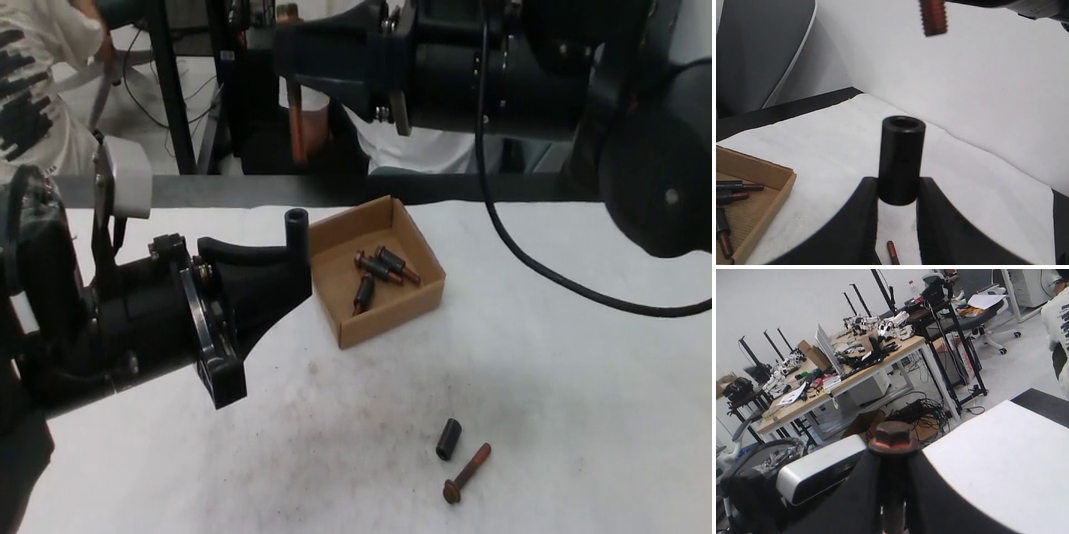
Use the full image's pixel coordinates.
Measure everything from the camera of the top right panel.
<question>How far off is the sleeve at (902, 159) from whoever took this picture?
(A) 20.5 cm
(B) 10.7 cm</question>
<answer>B</answer>
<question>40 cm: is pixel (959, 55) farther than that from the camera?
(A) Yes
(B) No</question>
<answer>A</answer>
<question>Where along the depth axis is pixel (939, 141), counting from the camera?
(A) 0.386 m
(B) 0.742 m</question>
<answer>B</answer>
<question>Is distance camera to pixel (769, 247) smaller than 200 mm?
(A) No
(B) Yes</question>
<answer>A</answer>
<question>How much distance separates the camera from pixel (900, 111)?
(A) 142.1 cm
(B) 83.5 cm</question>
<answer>B</answer>
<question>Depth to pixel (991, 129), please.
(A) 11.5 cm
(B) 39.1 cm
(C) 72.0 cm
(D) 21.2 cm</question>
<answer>C</answer>
